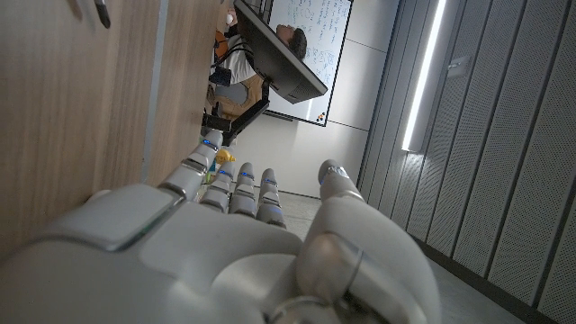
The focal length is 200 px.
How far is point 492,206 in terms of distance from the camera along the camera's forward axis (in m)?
1.144

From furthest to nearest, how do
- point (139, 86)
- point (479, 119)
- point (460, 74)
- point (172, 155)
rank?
point (460, 74)
point (479, 119)
point (172, 155)
point (139, 86)

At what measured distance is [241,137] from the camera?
7.185ft

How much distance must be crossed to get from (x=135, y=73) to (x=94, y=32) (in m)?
0.058

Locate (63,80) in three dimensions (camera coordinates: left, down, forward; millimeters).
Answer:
(151, -55, 137)

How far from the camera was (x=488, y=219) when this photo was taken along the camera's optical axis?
1154mm

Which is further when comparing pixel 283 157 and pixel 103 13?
pixel 283 157

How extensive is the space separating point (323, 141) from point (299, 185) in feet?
1.820

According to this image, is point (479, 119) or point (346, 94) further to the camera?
point (346, 94)

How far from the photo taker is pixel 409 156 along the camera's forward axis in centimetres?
176.8

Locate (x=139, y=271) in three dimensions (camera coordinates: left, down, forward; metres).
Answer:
(0.035, 0.023, 0.048)

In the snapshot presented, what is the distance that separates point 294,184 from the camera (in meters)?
2.345

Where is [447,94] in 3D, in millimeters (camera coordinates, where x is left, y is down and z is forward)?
(-1245, -512, 1518)

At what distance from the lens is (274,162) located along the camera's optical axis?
227.4 centimetres

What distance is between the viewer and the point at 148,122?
256mm

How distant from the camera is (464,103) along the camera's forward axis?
138.7cm

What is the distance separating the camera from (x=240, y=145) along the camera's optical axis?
7.221 ft

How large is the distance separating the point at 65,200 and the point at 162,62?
186 mm

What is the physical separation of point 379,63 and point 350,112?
60.2 cm

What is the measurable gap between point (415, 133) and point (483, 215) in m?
0.708

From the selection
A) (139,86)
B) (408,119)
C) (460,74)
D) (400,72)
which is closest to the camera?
(139,86)

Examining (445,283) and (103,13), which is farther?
(445,283)

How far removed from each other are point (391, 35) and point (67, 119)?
9.316ft
